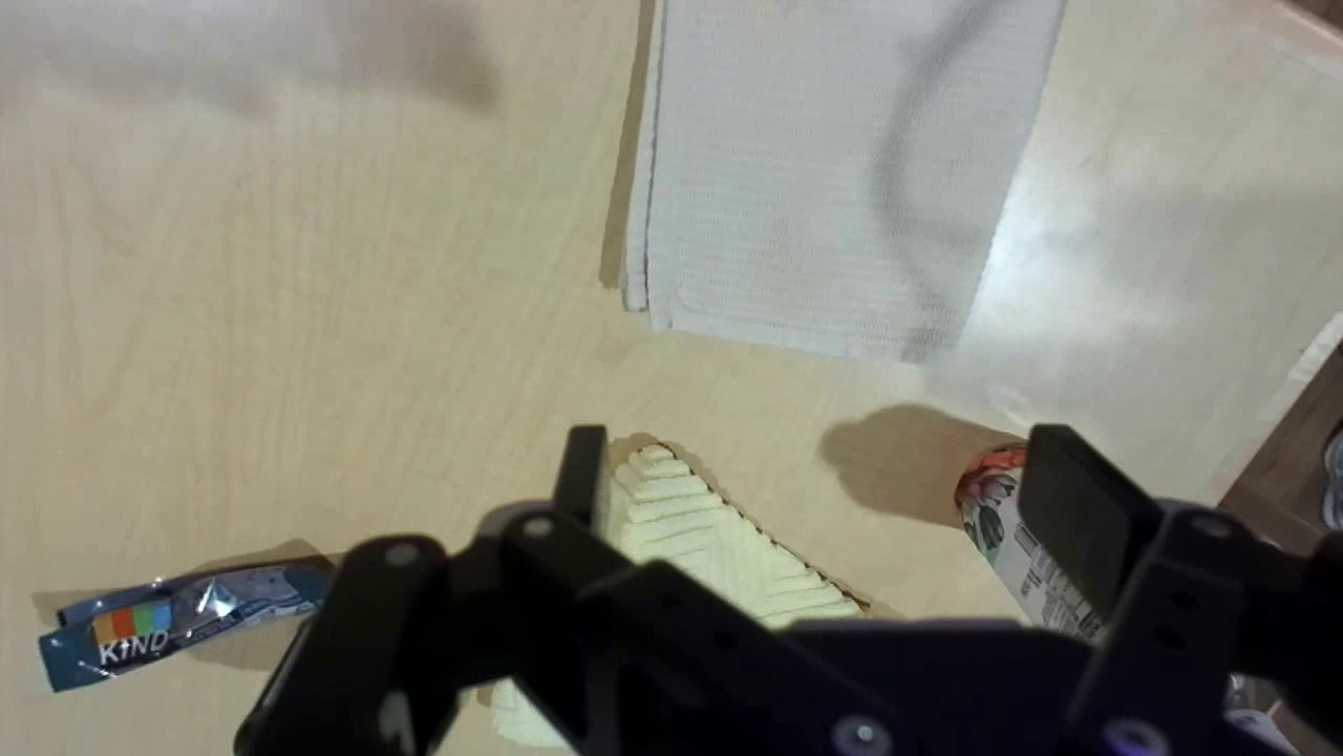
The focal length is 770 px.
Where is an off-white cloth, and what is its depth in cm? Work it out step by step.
Position in the image: (830, 177)
Edges: (642, 131), (1008, 187)
Span in the image = √((1008 − 642)² + (187 − 131)²) = 370 px
True span ≈ 18.2 cm
Depth = focal length × true span ÷ span in the image = 770 × 18.2 ÷ 370 = 37.9 cm
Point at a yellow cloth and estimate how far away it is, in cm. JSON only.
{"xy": [723, 542], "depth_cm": 43.3}
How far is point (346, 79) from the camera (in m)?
0.355
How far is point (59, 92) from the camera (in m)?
0.351
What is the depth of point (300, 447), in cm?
41.9
